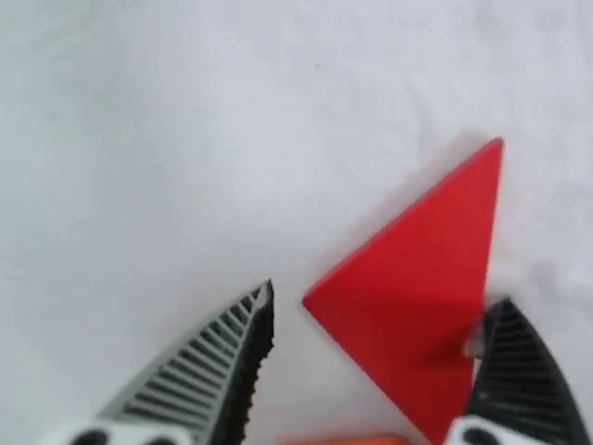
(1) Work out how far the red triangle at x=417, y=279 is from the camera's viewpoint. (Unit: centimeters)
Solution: The camera is 11.1 cm from the red triangle at x=417, y=279.
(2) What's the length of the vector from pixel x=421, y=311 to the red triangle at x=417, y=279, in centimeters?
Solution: The distance is about 1.0 cm.
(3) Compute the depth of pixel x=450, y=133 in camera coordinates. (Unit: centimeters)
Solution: Approximately 10.1 cm.
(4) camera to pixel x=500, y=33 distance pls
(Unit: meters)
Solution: 0.091 m or so.
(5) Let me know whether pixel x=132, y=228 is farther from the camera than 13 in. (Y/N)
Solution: N
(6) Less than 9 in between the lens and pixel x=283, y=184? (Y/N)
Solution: Y
